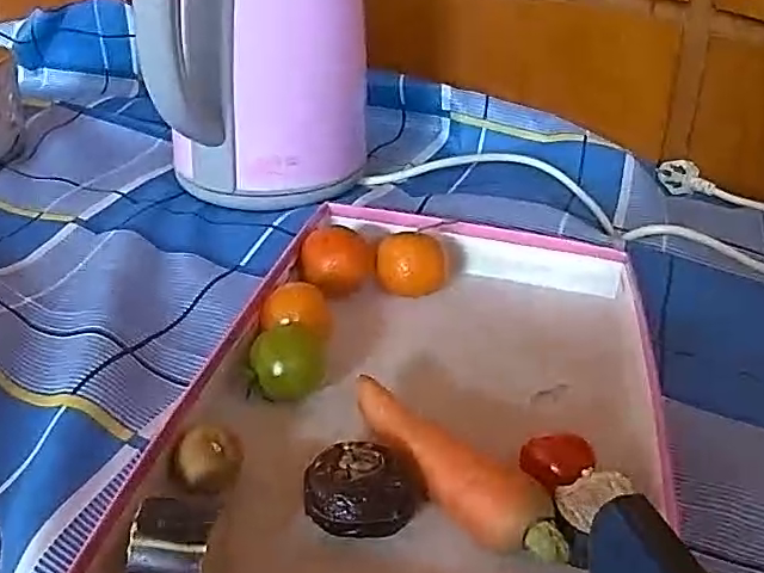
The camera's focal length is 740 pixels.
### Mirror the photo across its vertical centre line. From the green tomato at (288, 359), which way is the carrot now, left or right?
Left.

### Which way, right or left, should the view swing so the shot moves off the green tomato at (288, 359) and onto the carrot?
Right.

